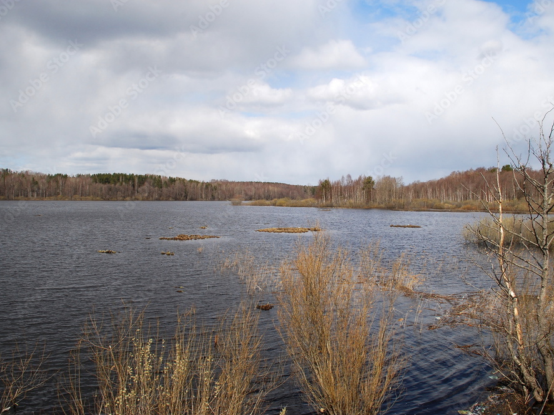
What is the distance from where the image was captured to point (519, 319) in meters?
7.37

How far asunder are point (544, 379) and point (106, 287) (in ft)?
57.4

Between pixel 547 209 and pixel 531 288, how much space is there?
12.0 meters

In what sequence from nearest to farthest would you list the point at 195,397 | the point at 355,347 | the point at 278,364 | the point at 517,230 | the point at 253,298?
the point at 355,347
the point at 195,397
the point at 278,364
the point at 253,298
the point at 517,230

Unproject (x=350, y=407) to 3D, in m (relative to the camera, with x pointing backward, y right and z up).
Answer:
(-6.29, 1.27, -3.47)

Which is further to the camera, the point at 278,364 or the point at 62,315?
the point at 62,315

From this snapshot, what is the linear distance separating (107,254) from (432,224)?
4982 centimetres

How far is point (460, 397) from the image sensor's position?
26.7 ft

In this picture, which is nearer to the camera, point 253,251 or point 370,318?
point 370,318

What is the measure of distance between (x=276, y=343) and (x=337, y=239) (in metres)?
26.0

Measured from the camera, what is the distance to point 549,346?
7.48 metres

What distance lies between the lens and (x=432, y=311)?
46.9ft

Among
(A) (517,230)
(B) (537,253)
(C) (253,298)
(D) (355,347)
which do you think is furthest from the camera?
(A) (517,230)

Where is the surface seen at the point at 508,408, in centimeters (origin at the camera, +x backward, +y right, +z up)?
(-735, 476, -414)

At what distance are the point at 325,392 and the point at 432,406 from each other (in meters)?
2.97

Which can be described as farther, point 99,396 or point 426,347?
point 426,347

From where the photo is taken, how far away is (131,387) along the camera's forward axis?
7918mm

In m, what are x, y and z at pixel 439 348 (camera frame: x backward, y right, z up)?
(-10.94, 4.94, -4.30)

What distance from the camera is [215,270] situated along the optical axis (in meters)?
22.3

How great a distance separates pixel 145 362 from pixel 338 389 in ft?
10.7

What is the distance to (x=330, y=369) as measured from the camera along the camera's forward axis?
6.23 m

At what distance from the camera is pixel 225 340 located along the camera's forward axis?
1061cm

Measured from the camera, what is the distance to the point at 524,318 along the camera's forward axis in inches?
308
